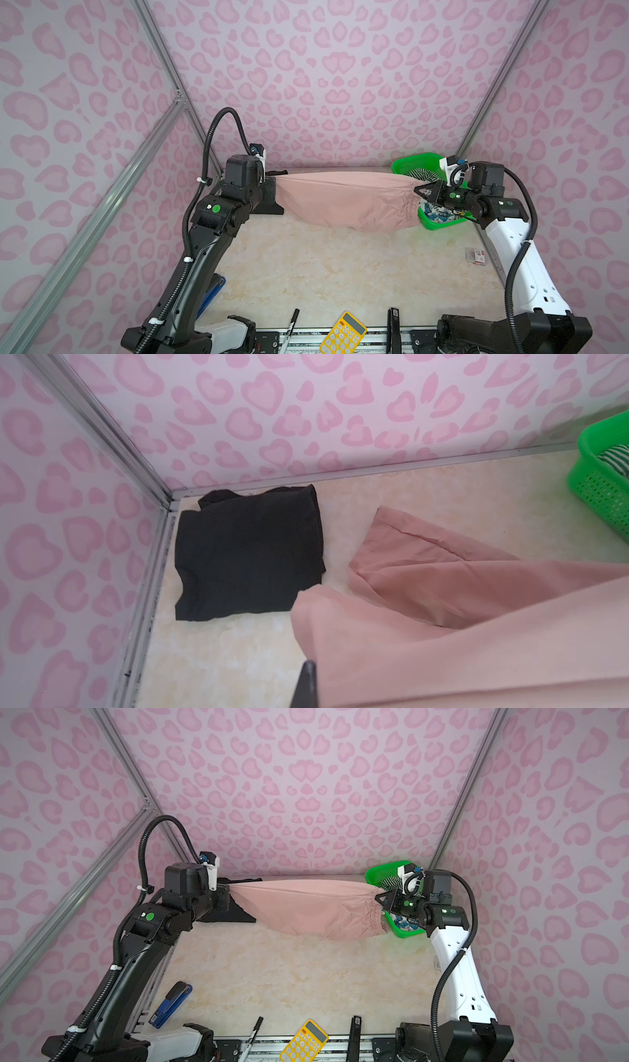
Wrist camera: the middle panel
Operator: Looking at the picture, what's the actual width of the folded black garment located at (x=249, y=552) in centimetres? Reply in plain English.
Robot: The estimated width of the folded black garment located at (x=249, y=552) is 27.7 centimeters.
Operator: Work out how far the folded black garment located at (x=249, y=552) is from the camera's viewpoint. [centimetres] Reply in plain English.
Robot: The estimated depth of the folded black garment located at (x=249, y=552) from the camera is 48.6 centimeters.
